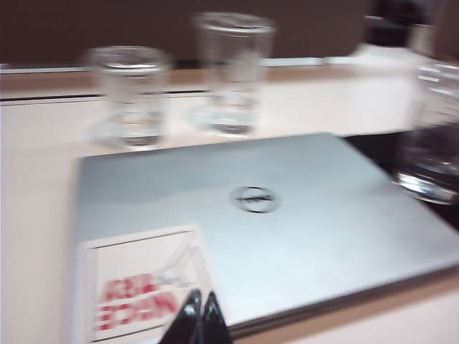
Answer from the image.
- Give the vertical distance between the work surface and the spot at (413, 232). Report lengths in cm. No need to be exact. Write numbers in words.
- two centimetres
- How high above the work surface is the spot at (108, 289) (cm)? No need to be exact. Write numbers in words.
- two centimetres
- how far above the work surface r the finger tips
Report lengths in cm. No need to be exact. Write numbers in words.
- thirteen centimetres
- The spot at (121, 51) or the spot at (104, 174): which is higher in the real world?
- the spot at (121, 51)
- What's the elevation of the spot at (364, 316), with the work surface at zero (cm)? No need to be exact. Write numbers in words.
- zero centimetres
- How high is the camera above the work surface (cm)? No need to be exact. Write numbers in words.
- twenty-two centimetres
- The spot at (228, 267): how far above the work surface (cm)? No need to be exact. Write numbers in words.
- two centimetres
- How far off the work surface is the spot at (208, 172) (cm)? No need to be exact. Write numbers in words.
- two centimetres
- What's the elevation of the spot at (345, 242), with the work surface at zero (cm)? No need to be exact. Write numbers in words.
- two centimetres
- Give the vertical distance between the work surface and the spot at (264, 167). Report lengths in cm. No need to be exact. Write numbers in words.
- two centimetres
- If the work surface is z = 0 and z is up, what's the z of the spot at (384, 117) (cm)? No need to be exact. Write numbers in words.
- zero centimetres
